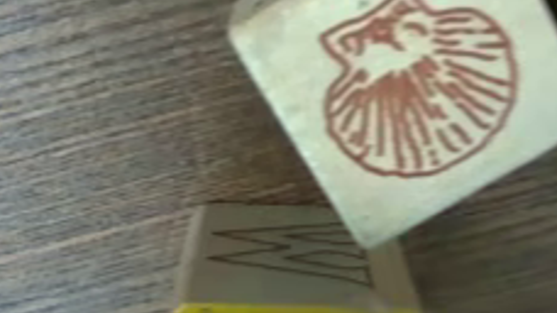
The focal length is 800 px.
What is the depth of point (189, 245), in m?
0.11
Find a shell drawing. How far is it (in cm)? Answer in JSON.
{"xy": [418, 99], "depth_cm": 8.4}
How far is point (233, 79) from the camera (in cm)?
11.3
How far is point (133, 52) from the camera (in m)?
0.11
